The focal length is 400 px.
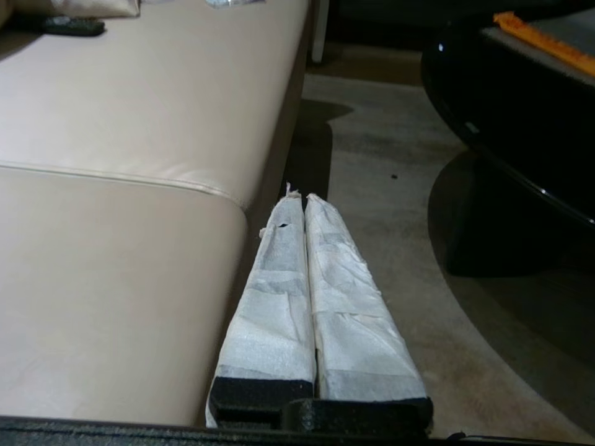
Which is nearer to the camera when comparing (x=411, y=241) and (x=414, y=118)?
(x=411, y=241)

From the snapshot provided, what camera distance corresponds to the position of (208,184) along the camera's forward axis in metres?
0.477

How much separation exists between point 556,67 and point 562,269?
0.489 m

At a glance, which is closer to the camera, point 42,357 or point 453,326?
point 42,357

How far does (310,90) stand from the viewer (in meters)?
1.542

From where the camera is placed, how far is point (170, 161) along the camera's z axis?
0.499m

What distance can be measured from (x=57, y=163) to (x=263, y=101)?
306mm

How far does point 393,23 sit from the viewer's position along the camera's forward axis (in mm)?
1776

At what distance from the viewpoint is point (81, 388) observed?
28.6cm

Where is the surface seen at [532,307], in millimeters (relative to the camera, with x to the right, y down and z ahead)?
(514, 188, 918)

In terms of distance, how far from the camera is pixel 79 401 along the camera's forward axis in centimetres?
27.9

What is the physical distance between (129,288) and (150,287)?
20mm

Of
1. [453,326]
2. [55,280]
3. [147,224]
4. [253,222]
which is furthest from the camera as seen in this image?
[453,326]

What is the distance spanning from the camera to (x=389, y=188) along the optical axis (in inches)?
46.20

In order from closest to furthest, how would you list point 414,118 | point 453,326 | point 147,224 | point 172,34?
point 147,224 → point 172,34 → point 453,326 → point 414,118

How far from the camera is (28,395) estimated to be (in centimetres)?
27.7

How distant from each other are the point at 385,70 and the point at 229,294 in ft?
5.144

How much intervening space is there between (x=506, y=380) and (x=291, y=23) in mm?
834

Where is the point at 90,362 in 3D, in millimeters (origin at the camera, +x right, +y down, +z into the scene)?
(-165, 111, 301)

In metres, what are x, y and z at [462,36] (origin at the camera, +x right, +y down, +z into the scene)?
(0.334, -0.381, 0.850)

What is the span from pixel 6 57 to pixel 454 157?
3.908 ft

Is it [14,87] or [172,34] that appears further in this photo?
[172,34]

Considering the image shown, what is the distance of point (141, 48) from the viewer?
2.321 ft
